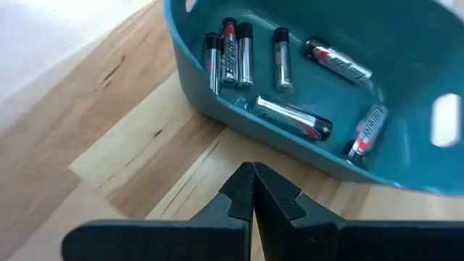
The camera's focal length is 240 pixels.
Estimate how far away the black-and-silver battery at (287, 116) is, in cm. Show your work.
True span ~ 5.1 cm
Edges: (253, 103), (330, 134)
Span in the image = sqrt((330 - 253)**2 + (134 - 103)**2) = 83 px
Depth = focal length * true span / span in the image = 240 * 5.1 / 83 = 14.7 cm
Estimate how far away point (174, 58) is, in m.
0.14
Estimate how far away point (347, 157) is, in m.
0.14
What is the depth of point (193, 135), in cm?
13.4
